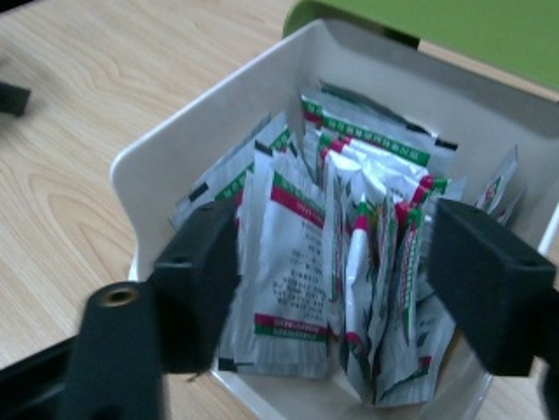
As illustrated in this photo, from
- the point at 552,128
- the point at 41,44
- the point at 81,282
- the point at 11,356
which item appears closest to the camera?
the point at 552,128

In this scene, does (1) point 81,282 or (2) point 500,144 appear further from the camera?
(1) point 81,282

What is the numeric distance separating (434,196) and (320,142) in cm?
6.3

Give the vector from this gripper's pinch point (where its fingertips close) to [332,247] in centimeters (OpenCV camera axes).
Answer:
(1.0, 1.0, 5.5)

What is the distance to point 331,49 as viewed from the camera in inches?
7.51

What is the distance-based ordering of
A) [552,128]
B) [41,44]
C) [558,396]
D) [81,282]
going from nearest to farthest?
[558,396] < [552,128] < [81,282] < [41,44]

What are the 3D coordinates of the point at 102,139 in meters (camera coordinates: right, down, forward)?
(-0.142, -0.057, 0.311)

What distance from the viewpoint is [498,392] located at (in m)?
0.190

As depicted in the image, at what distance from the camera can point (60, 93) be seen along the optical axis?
34.8 centimetres

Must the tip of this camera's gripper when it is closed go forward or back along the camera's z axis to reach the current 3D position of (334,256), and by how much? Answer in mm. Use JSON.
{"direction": "forward", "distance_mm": 54}

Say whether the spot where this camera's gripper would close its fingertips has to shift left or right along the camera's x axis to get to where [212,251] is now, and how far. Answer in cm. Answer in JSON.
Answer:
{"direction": "left", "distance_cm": 2.8}

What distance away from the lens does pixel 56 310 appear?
22.6cm

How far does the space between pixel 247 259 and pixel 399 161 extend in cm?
9.0

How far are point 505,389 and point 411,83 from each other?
6.42 inches

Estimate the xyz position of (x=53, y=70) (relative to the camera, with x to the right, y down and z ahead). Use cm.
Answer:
(-21.6, -13.3, 37.0)

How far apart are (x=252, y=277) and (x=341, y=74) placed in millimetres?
115

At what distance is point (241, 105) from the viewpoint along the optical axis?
0.175 metres

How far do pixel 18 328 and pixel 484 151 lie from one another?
0.265 m

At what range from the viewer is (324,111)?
199mm

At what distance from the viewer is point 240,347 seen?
14.6 cm

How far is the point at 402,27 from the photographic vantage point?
0.515ft

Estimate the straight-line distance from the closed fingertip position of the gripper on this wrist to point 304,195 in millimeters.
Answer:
54

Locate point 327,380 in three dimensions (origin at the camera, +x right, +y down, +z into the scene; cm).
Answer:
(2.4, 8.6, 19.0)

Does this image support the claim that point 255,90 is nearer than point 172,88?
Yes

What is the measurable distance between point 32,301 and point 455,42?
26.2cm

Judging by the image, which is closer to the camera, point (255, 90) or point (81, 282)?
point (255, 90)

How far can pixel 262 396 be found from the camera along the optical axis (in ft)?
0.469
